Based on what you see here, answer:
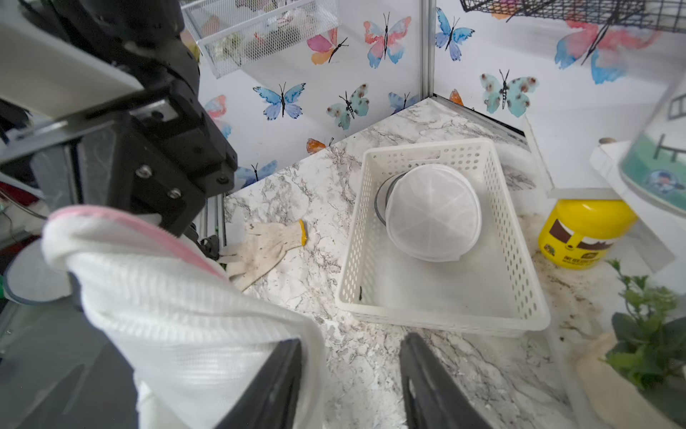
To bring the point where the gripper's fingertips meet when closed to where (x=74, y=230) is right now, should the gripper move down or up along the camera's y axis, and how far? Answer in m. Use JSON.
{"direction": "up", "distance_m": 0.045}

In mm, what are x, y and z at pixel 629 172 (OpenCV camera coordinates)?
(211, -28, 177)

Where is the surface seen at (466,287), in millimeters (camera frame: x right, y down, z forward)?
(191, 109, 376)

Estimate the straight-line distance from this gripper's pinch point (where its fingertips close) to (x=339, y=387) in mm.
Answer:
305

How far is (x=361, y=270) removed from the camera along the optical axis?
1.438ft

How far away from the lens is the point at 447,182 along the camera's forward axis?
41.3cm

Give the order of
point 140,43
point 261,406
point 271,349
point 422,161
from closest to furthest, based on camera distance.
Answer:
point 261,406, point 271,349, point 140,43, point 422,161

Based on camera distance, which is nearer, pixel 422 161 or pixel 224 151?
pixel 224 151

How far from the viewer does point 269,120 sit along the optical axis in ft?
2.30

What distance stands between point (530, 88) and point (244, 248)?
0.72 meters

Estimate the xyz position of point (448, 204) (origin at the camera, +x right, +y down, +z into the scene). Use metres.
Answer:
(0.179, -0.013, 0.415)

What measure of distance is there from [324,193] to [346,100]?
323mm

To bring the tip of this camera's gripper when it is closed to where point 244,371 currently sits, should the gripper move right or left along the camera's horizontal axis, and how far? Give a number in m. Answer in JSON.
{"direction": "left", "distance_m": 0.037}

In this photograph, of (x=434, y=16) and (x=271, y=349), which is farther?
(x=434, y=16)

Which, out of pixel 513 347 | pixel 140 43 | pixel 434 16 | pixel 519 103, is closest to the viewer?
pixel 140 43

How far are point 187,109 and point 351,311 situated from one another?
0.28 meters

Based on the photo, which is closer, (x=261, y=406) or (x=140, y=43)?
(x=261, y=406)

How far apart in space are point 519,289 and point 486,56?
0.54 m

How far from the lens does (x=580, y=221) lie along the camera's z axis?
29.1 centimetres

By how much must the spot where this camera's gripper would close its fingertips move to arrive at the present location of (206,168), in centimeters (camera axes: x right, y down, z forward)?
(-8.6, -7.6, 5.3)

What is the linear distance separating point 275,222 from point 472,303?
0.44 metres

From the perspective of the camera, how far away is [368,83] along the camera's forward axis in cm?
74.4

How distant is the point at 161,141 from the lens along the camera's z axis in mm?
128

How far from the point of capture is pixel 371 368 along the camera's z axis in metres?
0.35

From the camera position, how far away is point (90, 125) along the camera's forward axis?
112 millimetres

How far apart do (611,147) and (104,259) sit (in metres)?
0.34

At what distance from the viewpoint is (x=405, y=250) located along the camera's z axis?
1.371ft
